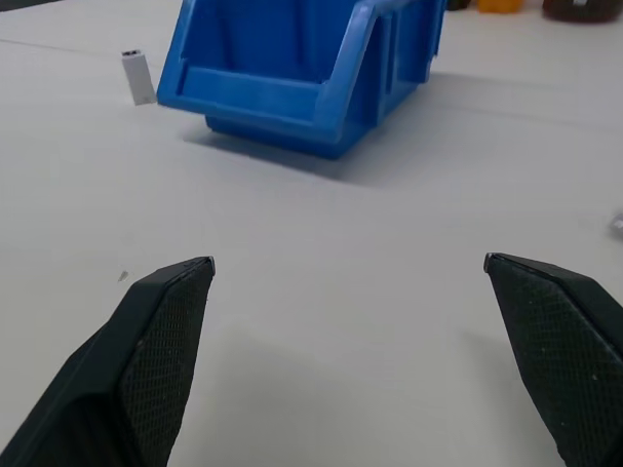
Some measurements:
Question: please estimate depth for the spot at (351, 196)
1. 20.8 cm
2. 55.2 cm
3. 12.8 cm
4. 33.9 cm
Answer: 1

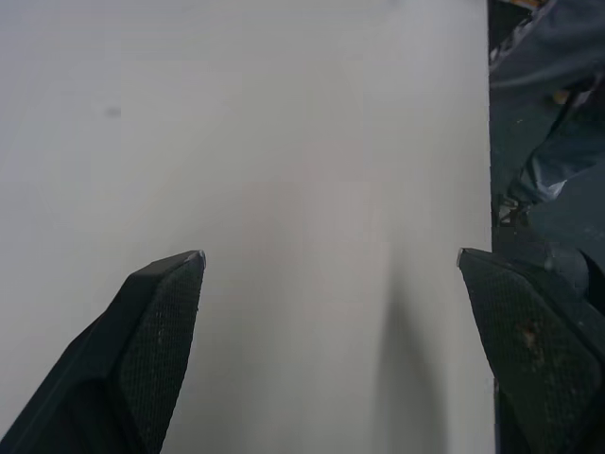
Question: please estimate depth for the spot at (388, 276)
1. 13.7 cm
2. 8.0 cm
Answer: 1

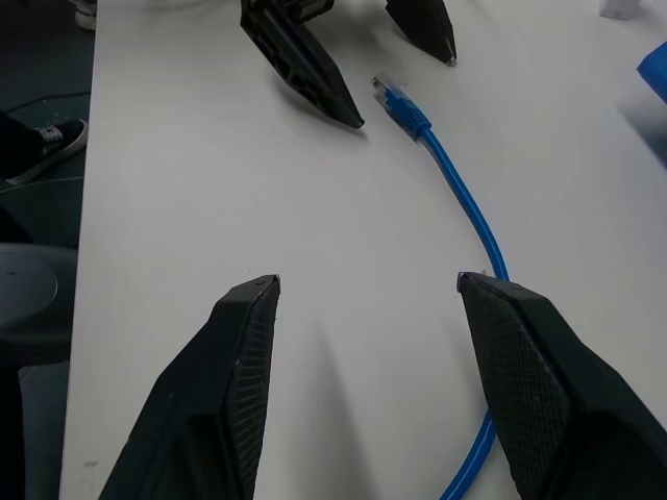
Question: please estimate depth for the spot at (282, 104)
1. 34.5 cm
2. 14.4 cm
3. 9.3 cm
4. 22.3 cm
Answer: 4

